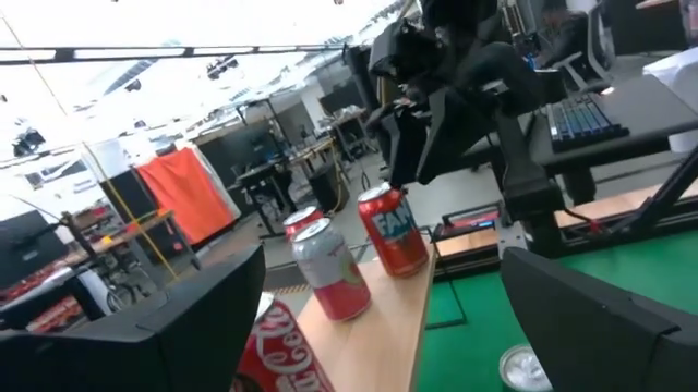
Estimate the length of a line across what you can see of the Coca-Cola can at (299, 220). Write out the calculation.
Real span ≈ 6.0 cm
Edge pixels: (284, 231), (317, 208)
Apparent span = √((317 - 284)² + (231 - 208)²) = 40 px
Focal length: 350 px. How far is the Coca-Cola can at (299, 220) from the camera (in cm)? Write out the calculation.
Depth = focal length · real span / apparent span = 350 · 6.0 / 40 = 52.5 cm
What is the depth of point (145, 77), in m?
4.754
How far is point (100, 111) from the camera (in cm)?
456.5
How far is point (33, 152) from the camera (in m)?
4.156
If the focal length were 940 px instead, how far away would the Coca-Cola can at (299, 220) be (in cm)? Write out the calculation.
Depth = focal length · real span / apparent span = 940 · 6.0 / 40 = 141.0 cm
